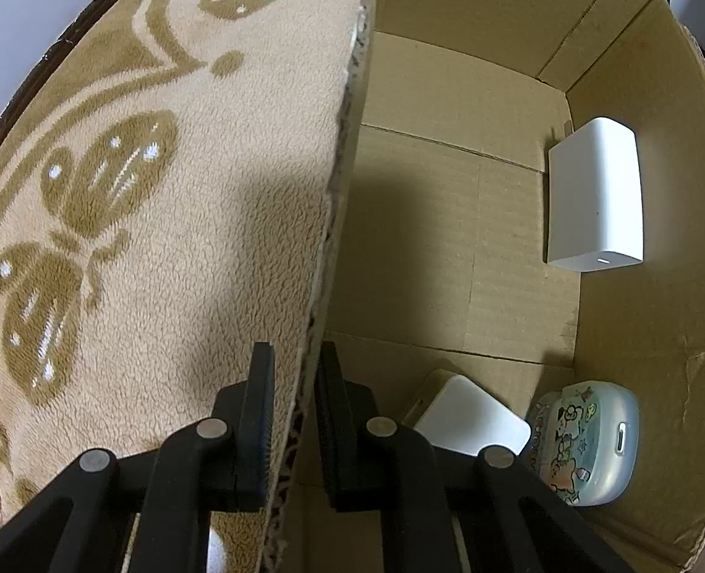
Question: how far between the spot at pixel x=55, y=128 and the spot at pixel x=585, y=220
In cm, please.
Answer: approximately 33.2 centimeters

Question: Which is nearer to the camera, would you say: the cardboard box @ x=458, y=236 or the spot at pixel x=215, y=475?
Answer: the spot at pixel x=215, y=475

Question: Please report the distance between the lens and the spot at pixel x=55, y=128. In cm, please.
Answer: approximately 19.7 centimeters

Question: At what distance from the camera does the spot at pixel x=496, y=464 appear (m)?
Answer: approximately 0.072 meters

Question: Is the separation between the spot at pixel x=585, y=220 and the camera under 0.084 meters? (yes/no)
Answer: no

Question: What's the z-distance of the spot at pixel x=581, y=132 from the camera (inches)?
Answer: approximately 5.8 inches

